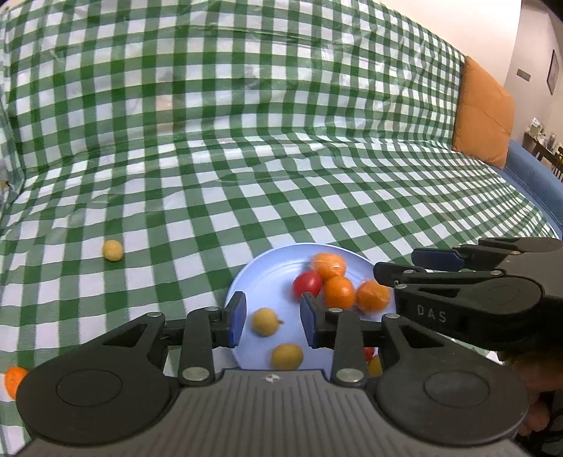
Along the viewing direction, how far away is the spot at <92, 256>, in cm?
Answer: Along the camera's viewing axis, the spot at <92, 256> is 26.9cm out.
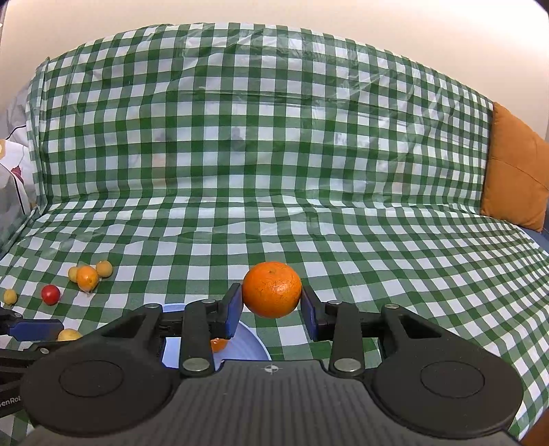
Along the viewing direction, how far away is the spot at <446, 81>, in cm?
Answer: Along the camera's viewing axis, the spot at <446, 81> is 56.5cm out.
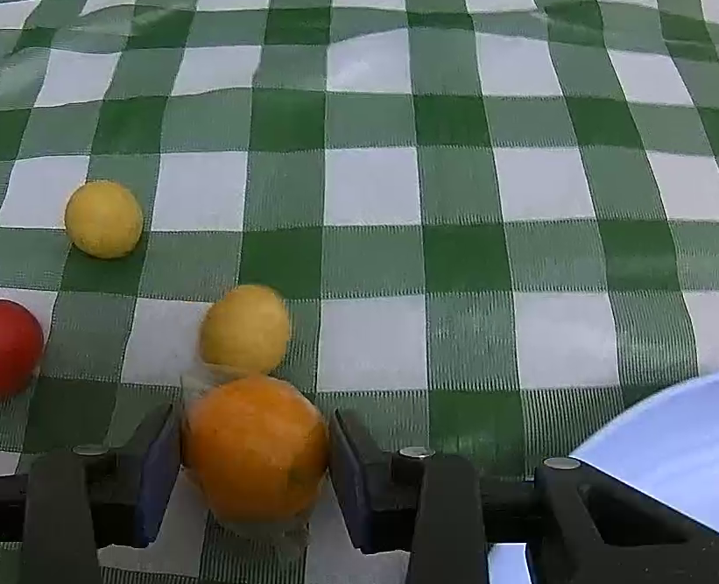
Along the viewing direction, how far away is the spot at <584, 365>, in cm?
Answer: Along the camera's viewing axis, the spot at <584, 365> is 19.3cm out.
